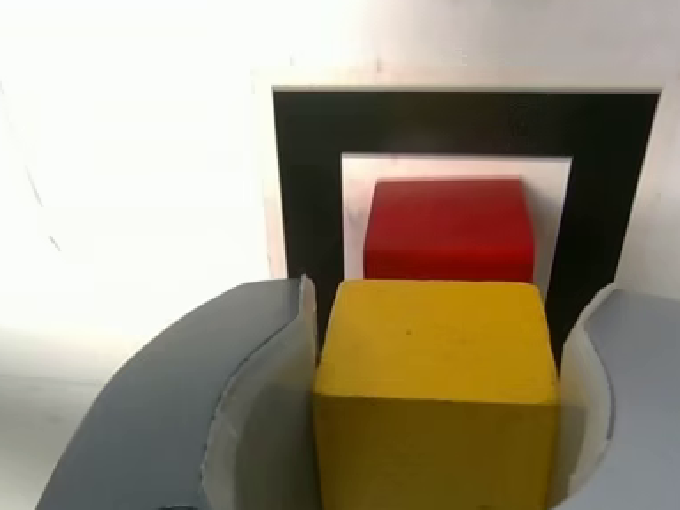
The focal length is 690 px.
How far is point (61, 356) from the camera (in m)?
0.255
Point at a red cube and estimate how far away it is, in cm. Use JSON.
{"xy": [448, 229], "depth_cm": 16.7}
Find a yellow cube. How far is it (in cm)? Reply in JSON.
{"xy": [434, 411], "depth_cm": 10.7}
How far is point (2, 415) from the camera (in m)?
0.280
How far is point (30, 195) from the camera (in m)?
0.214
